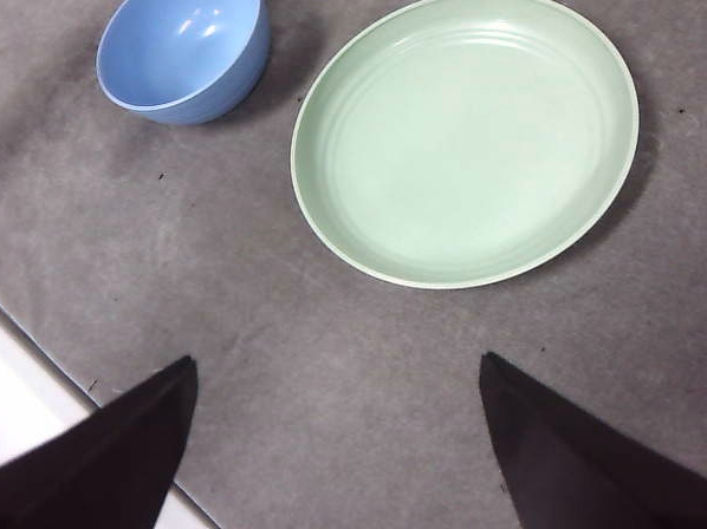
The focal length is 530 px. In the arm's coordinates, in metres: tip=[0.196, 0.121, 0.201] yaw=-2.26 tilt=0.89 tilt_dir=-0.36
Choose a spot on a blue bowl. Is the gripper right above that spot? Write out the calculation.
Blue bowl: at (182, 51)
Spot straight below the gripper: (464, 446)
Error right in the image ≈ -0.193 m
Error up in the image ≈ 0.307 m
Image right, in the arm's axes = (cos(yaw), sin(yaw)) = (cos(-2.26), sin(-2.26)) = (-0.636, -0.772)
Image up, in the arm's axes = (-sin(yaw), cos(yaw)) = (0.772, -0.636)
Move = error right · image right + error up · image up = -0.193 · (-0.636, -0.772) + 0.307 · (0.772, -0.636) = (0.360, -0.046) m
Target = tip + move = (0.196, 0.121) + (0.360, -0.046) = (0.556, 0.075) m
Length of the move = √(0.360² + (-0.046)²) = 0.363 m
Lined up (within 0.02 m)? 0.363 ≥ 0.02, so no
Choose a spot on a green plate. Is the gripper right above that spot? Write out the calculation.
Green plate: at (464, 139)
Spot straight below the gripper: (464, 446)
Error right in the image ≈ 0.019 m
Error up in the image ≈ 0.179 m
Image right, in the arm's axes = (cos(yaw), sin(yaw)) = (cos(-2.26), sin(-2.26)) = (-0.636, -0.772)
Image up, in the arm's axes = (-sin(yaw), cos(yaw)) = (0.772, -0.636)
Move = error right · image right + error up · image up = 0.019 · (-0.636, -0.772) + 0.179 · (0.772, -0.636) = (0.126, -0.129) m
Target = tip + move = (0.196, 0.121) + (0.126, -0.129) = (0.322, -0.008) m
Length of the move = √(0.126² + (-0.129)²) = 0.180 m
Lined up (within 0.02 m)? 0.180 ≥ 0.02, so no
